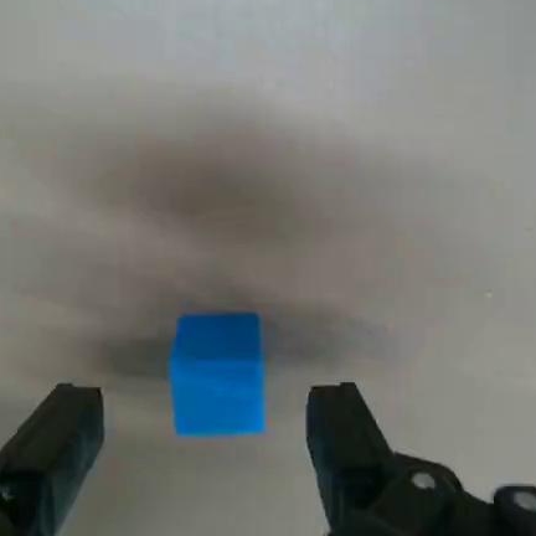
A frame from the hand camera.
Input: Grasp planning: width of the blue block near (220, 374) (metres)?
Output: approx. 0.035 m
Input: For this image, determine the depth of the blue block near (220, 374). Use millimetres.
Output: approx. 175 mm
